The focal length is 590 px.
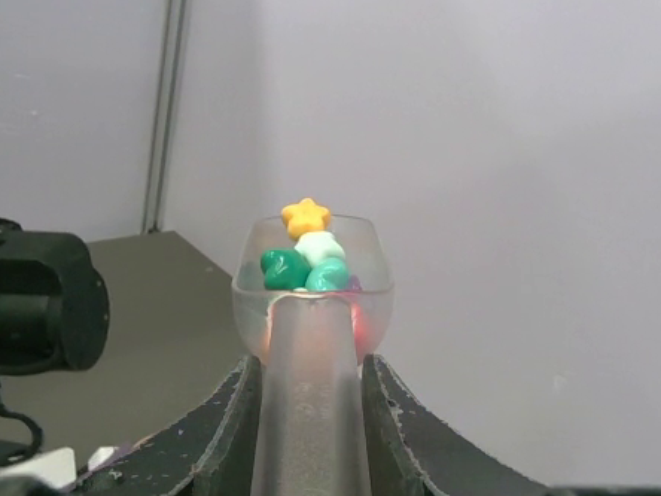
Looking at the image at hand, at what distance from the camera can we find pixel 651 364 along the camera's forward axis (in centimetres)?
55.8

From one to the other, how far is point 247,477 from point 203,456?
20mm

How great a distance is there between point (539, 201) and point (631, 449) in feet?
0.89

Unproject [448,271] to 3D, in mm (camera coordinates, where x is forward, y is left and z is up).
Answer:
(705, -143, -30)

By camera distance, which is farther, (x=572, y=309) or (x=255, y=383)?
(x=572, y=309)

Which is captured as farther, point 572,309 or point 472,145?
point 472,145

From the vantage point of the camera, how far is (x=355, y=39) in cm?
75.3

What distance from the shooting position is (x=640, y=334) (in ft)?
1.85

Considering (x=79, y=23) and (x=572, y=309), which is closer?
(x=572, y=309)

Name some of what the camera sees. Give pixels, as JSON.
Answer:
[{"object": "clear scoop", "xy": [308, 279]}]

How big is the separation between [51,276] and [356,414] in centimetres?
19.9

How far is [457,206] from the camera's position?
68.3cm

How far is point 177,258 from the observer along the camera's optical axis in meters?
1.01

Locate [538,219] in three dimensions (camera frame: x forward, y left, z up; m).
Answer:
(0.619, -0.220, 0.029)

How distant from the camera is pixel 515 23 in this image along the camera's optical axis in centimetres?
60.9

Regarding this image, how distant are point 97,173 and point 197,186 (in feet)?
0.56

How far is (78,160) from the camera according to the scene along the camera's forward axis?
38.56 inches

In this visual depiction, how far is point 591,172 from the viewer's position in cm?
57.6
